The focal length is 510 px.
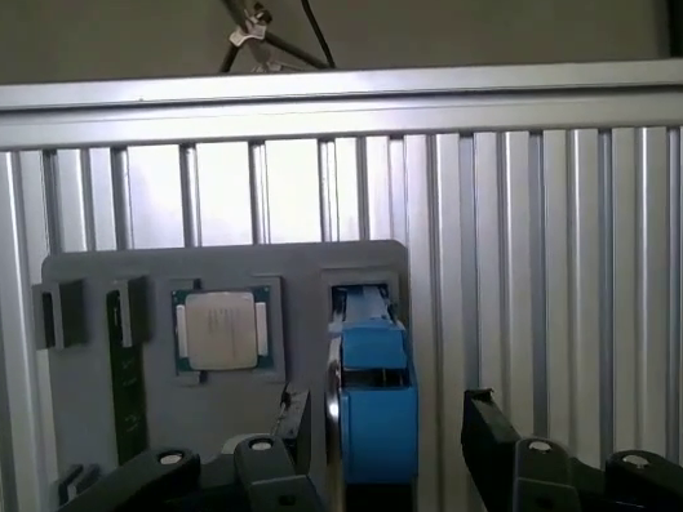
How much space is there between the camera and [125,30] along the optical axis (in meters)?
1.074

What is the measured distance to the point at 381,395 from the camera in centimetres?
13.7

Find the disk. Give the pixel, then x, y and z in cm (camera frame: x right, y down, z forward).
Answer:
[375, 365], at (1.0, 3.1, 14.7)

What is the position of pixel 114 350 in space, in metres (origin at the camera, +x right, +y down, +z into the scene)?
(-0.118, 0.049, 0.266)

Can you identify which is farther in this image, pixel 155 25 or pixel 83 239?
pixel 155 25

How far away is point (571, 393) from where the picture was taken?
0.967ft

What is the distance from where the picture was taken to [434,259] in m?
0.294

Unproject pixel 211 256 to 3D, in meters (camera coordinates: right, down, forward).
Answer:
(-0.073, 0.000, 0.286)

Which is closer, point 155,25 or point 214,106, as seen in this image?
point 214,106

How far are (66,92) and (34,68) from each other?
98.7 centimetres

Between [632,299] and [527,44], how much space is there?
0.939 m

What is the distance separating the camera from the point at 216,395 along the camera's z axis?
0.286m

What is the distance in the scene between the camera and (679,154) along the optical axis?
293 millimetres

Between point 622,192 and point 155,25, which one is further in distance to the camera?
point 155,25

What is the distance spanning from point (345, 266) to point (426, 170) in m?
0.072

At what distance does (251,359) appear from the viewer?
0.276 m

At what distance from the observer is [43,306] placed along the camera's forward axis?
0.266 meters

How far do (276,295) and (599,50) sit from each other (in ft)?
3.579
